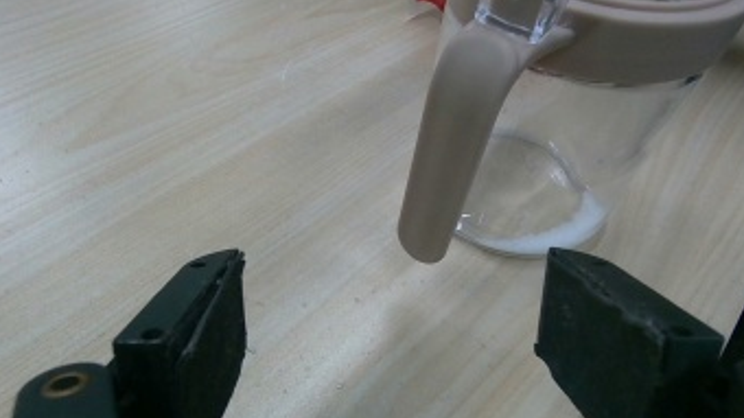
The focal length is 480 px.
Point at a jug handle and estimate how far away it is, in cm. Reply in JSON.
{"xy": [486, 55], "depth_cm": 10.4}
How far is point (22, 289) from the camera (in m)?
0.160
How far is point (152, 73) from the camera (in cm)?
24.0
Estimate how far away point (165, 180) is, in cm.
19.5
